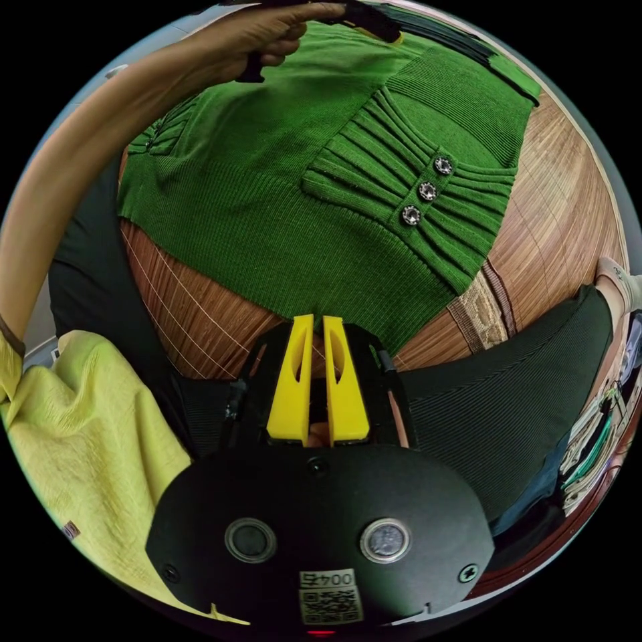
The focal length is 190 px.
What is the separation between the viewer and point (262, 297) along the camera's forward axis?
0.17 m

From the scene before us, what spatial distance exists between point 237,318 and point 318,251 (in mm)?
113

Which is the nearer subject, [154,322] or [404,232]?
[404,232]

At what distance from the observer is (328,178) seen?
0.373 ft

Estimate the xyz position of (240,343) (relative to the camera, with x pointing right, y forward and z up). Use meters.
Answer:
(-0.096, 0.206, -0.020)

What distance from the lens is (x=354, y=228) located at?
0.13 m

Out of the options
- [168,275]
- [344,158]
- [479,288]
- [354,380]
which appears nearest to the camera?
[354,380]

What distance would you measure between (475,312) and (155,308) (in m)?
0.42

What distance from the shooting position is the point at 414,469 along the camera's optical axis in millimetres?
42

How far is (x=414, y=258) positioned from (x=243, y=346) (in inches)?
7.73

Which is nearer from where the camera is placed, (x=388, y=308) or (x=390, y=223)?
(x=390, y=223)

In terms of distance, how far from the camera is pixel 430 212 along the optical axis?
0.386ft

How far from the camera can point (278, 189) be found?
0.12m

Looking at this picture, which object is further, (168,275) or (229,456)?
(168,275)

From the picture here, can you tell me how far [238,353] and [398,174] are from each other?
24.4 cm

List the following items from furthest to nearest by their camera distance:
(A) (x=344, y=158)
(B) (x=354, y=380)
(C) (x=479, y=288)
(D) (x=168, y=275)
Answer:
1. (D) (x=168, y=275)
2. (C) (x=479, y=288)
3. (A) (x=344, y=158)
4. (B) (x=354, y=380)

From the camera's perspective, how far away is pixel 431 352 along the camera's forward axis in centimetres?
17.3

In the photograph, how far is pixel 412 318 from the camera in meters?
0.15

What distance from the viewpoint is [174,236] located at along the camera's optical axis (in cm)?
16.0

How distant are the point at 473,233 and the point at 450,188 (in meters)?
0.04

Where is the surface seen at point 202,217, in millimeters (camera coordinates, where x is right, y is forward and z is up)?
(-120, 145, 109)

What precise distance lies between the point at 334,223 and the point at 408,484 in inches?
6.01

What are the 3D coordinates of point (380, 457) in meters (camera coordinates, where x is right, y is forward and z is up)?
(0.017, 0.046, -0.039)
